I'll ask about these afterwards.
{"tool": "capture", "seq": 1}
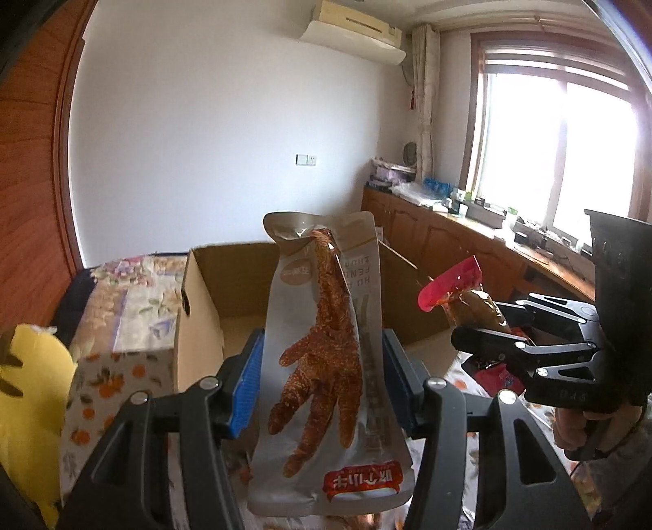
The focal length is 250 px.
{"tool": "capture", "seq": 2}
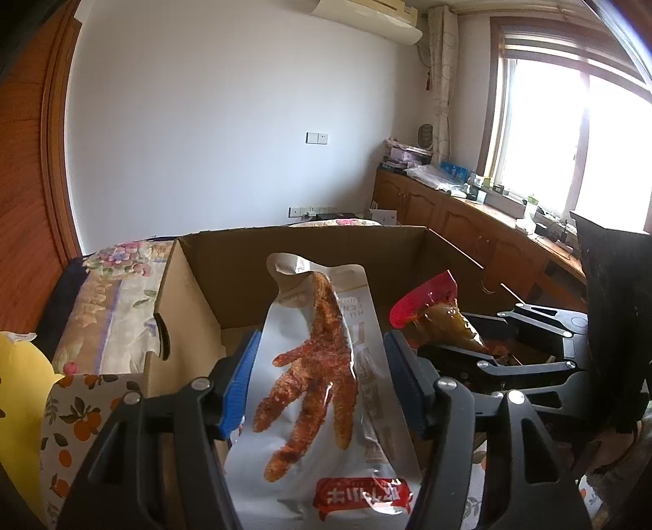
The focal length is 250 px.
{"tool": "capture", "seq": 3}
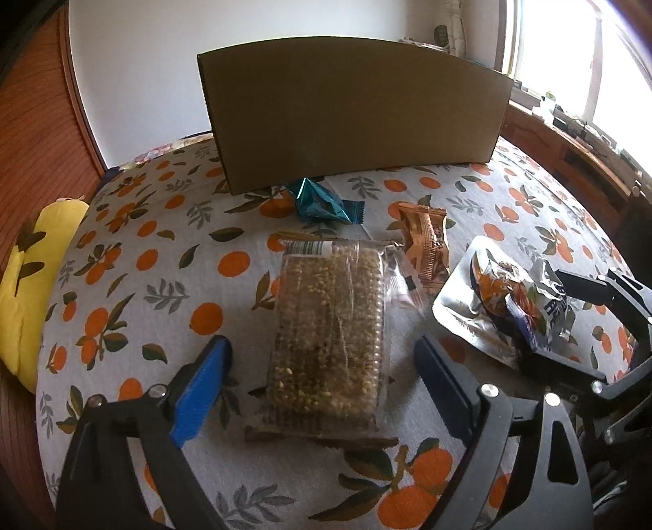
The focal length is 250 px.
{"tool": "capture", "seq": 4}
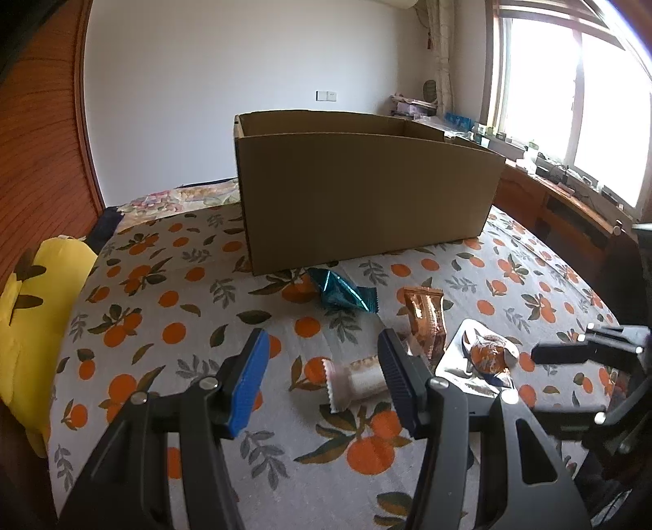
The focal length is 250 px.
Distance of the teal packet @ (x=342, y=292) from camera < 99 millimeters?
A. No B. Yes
A. No
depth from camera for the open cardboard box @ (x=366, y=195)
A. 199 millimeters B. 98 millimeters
A. 199 millimeters
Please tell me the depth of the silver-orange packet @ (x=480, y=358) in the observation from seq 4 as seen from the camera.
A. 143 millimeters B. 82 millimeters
A. 143 millimeters
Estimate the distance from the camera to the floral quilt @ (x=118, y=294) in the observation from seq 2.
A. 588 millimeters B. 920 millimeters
A. 588 millimeters
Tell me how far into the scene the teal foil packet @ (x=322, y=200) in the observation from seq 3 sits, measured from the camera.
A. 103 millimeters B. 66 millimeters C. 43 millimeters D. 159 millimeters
D. 159 millimeters
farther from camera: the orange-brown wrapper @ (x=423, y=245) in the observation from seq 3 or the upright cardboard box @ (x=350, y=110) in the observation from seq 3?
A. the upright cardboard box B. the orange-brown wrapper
A. the upright cardboard box
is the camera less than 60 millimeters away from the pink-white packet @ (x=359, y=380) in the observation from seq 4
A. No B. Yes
A. No
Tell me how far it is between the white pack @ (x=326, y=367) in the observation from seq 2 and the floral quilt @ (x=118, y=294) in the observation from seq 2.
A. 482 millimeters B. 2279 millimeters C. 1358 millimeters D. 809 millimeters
D. 809 millimeters
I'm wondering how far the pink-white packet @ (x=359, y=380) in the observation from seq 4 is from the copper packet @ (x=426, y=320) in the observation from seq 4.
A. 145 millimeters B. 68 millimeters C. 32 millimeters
B. 68 millimeters
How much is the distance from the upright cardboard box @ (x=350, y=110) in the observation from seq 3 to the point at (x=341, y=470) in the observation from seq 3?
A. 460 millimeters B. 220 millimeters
B. 220 millimeters
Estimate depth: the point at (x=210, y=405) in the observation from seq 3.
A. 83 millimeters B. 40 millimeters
A. 83 millimeters
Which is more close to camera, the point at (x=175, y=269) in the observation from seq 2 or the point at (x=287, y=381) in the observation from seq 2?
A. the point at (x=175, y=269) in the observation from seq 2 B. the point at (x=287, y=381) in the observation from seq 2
B. the point at (x=287, y=381) in the observation from seq 2
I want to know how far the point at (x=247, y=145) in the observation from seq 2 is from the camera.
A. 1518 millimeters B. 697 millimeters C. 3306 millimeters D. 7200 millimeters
A. 1518 millimeters
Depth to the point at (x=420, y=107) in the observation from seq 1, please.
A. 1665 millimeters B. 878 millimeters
A. 1665 millimeters
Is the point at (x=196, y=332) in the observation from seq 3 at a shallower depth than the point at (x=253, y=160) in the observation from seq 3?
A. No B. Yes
B. Yes
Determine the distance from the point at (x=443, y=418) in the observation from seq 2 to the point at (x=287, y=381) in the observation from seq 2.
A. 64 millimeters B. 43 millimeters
A. 64 millimeters
